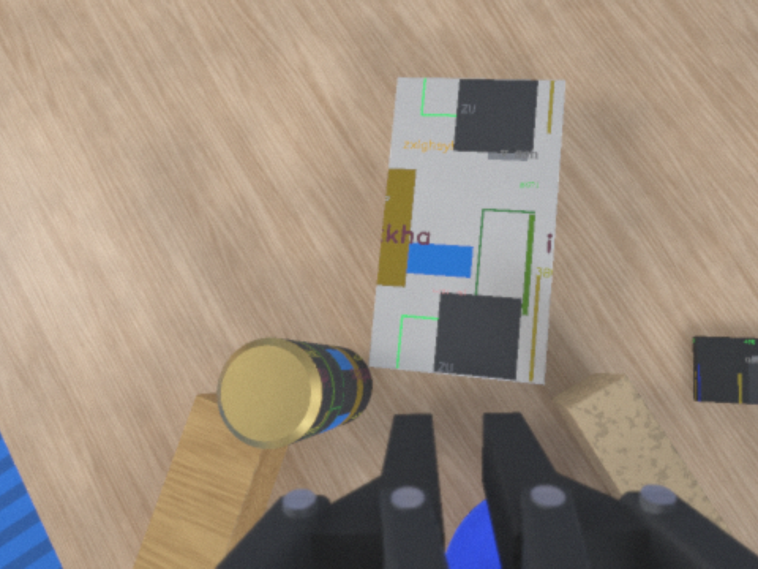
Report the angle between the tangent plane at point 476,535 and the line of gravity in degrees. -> About 39°
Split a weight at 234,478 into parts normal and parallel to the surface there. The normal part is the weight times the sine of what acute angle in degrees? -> About 90°
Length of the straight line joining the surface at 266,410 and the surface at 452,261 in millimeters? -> About 149 mm
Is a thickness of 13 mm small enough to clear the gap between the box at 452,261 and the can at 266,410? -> No
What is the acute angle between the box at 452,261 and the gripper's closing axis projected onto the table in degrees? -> About 83°
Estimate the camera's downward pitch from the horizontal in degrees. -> About 77°
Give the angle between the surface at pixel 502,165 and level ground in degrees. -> About 0°
